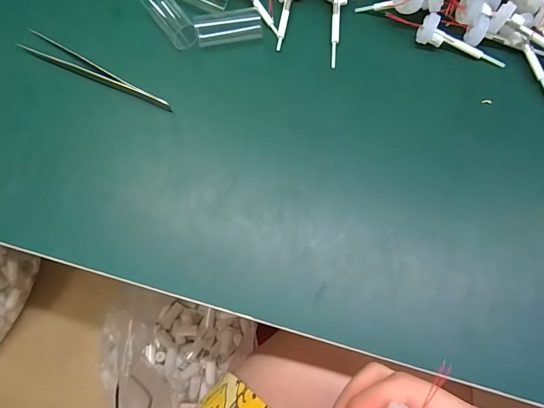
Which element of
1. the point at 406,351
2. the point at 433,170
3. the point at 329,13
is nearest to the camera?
the point at 406,351

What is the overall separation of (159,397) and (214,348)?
9.60 inches

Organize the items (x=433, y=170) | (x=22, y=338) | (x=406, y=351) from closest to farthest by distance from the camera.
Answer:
(x=406, y=351) < (x=433, y=170) < (x=22, y=338)

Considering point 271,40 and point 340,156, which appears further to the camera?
point 271,40

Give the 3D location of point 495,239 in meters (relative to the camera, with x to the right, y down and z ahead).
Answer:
(0.141, 0.022, 0.236)

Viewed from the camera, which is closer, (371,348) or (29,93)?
(371,348)

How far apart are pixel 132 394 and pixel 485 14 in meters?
0.59

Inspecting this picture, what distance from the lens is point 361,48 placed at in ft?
0.89

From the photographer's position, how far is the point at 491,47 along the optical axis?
0.867 feet

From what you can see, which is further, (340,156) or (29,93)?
(29,93)

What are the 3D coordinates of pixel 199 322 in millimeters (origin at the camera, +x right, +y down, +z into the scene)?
(-151, 249, 806)

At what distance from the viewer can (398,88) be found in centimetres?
26.5

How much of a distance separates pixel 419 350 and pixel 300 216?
10.4 cm

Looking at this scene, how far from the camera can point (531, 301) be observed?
22.6 centimetres

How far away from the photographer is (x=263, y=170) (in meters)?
0.25

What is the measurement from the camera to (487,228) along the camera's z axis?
0.24 m

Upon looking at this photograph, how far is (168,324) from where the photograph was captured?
0.80 m

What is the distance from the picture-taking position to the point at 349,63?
270 mm

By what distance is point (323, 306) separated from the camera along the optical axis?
0.750 ft

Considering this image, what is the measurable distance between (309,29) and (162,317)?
69.3 cm

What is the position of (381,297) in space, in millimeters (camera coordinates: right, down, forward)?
(66, 56, 228)

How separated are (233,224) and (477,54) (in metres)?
0.21

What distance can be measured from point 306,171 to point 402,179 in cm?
6.4
